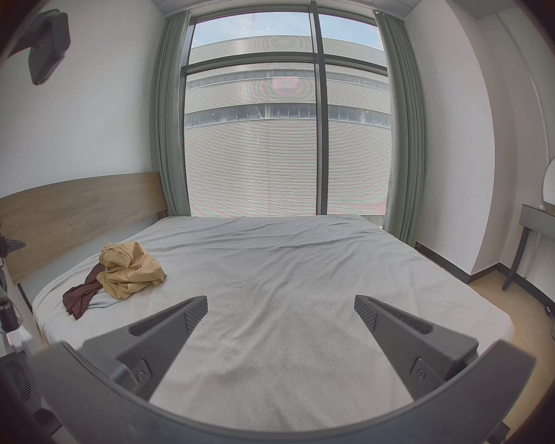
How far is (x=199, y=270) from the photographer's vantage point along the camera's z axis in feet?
2.090

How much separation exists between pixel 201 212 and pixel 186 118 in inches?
40.74

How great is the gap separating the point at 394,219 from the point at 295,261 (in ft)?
4.174

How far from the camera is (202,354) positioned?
0.296m

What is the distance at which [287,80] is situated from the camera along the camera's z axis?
1262 mm

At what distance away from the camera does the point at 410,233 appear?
1.360 metres

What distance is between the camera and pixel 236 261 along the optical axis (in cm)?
70.9

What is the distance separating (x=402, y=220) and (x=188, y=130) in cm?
239.5

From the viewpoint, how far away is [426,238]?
49.49 inches

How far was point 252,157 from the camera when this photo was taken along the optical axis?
1481 mm

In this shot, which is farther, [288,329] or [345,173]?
[345,173]

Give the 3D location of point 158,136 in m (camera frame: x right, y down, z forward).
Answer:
(-1.192, -0.836, 1.231)

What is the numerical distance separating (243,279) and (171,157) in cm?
141.4

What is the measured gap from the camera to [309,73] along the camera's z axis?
4.056 feet

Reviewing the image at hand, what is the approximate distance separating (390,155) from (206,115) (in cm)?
192.7

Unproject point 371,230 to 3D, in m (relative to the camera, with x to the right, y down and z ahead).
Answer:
(0.670, 0.061, 1.039)

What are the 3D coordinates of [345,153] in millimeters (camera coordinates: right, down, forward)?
(648, -648, 1357)

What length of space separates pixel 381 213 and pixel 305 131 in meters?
1.144

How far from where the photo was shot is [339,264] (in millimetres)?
659

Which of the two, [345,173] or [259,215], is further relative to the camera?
[259,215]

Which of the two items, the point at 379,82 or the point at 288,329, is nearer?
the point at 288,329
